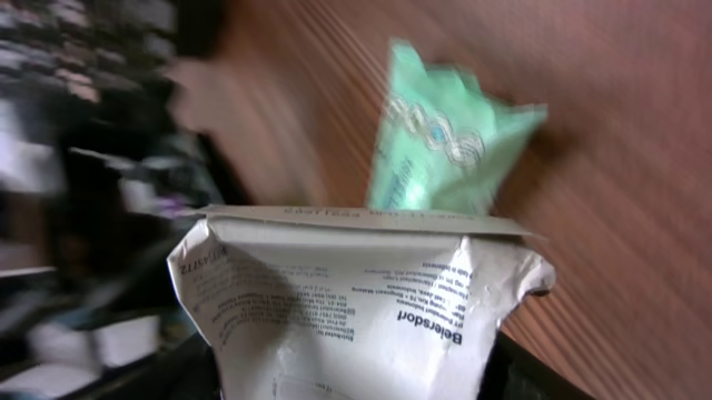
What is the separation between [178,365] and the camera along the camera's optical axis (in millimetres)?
65

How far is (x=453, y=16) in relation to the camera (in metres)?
0.173

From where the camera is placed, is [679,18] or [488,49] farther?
[488,49]

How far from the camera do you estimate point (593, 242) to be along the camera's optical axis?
0.492 ft

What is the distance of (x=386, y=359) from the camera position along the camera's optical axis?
0.251 ft

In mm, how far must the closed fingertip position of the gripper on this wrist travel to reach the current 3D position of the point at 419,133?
96

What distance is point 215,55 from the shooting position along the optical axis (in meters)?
0.377

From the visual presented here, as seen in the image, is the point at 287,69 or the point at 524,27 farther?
the point at 287,69

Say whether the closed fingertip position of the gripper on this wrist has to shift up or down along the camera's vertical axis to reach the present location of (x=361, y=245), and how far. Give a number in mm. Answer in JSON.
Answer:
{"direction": "up", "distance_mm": 26}

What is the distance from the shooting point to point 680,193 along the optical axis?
4.95 inches

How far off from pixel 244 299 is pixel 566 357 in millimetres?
165

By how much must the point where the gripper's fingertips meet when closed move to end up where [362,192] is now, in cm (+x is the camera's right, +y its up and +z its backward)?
(0.7, 3.9, -15.9)

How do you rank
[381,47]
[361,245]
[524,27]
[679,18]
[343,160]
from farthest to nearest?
[343,160] → [381,47] → [524,27] → [679,18] → [361,245]

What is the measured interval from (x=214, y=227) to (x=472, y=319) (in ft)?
0.173

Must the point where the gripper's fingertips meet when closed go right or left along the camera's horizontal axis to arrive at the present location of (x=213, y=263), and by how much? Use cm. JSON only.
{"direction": "left", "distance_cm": 2.8}

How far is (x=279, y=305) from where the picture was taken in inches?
3.06

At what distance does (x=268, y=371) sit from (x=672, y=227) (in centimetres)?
14.6

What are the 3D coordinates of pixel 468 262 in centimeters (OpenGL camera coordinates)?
(2.1, -1.1, -6.4)

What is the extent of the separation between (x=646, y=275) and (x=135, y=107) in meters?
0.289

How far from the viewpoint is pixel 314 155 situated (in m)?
0.286

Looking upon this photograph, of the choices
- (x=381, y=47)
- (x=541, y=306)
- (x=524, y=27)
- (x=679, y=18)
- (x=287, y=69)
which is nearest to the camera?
(x=679, y=18)

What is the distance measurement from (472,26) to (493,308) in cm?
14.7

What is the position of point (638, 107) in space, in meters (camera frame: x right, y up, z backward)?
(0.103, 0.033, -0.129)

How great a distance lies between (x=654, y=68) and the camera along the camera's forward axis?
123 mm

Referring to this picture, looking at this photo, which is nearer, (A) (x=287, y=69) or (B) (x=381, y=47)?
(B) (x=381, y=47)

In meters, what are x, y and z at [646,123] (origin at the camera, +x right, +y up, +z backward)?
(0.105, 0.027, -0.128)
